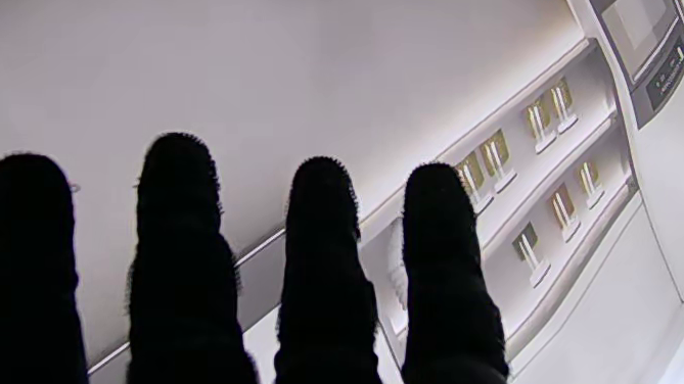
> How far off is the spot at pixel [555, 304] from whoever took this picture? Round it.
30 inches
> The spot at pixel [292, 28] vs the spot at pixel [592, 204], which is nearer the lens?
The spot at pixel [292, 28]
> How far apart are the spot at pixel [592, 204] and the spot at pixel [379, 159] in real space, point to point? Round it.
15 inches
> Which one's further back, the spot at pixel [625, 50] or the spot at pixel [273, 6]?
The spot at pixel [625, 50]
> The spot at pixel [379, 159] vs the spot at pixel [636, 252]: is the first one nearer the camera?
Yes
